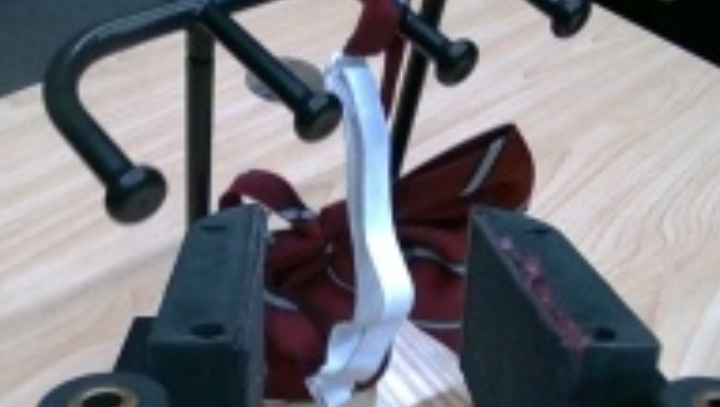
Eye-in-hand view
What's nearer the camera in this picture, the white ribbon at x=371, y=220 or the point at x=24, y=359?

the white ribbon at x=371, y=220

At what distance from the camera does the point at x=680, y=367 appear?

38.5 centimeters

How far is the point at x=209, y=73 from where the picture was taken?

22.2 centimeters

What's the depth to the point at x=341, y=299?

29.8 centimeters

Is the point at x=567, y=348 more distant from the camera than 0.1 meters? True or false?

false

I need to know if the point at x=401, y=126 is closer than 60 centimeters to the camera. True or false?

true

